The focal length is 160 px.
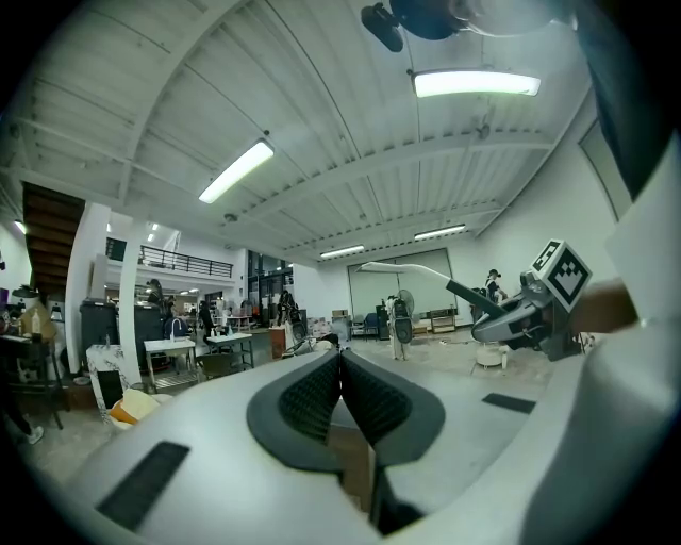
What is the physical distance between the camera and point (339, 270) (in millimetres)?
5641

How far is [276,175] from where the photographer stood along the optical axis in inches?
72.65

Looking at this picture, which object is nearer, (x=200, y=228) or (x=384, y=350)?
(x=200, y=228)

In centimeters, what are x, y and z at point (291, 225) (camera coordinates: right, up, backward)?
(-105.1, 99.5, -327.2)

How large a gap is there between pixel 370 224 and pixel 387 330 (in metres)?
3.169

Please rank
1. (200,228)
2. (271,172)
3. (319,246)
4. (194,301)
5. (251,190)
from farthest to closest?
(194,301) > (319,246) > (200,228) > (251,190) > (271,172)

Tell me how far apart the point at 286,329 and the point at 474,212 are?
16.800ft

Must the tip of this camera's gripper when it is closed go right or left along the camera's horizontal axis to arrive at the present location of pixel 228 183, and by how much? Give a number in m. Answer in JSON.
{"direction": "left", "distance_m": 1.232}

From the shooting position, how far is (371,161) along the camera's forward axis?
1.701 m

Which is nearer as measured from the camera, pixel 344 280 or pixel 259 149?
pixel 259 149

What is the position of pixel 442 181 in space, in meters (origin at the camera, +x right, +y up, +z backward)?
(1.668, 1.482, -2.174)

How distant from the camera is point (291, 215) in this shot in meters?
2.915

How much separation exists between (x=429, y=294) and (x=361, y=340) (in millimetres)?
2661

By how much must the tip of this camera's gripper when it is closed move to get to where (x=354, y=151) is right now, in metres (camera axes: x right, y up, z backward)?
(0.164, 1.476, -1.529)

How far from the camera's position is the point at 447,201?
275.8 cm

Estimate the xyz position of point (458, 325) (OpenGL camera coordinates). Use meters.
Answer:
(3.673, -1.673, -4.226)

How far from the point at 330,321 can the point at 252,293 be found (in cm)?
390.1

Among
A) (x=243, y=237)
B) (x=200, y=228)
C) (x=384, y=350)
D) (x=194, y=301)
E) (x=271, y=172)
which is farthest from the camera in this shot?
(x=194, y=301)

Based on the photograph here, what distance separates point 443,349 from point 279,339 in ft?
12.352

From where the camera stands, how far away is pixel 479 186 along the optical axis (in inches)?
87.02

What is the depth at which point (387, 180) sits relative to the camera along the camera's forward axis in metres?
2.181

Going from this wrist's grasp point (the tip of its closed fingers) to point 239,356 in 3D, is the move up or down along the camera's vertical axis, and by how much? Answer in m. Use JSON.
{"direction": "down", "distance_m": 1.635}

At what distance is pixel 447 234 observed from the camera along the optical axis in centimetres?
471.7

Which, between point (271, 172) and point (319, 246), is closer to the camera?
point (271, 172)

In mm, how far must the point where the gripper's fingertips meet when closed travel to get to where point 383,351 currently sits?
4061

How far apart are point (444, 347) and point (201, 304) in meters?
5.154

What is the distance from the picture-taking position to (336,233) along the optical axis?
396.7 centimetres
